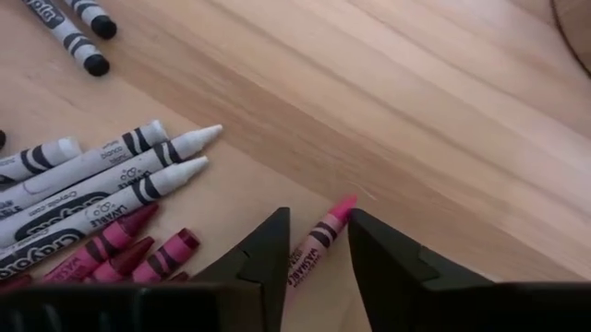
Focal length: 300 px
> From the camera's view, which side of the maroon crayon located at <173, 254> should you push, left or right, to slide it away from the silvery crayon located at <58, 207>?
Left
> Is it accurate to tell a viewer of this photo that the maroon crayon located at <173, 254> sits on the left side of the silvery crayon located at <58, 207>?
No
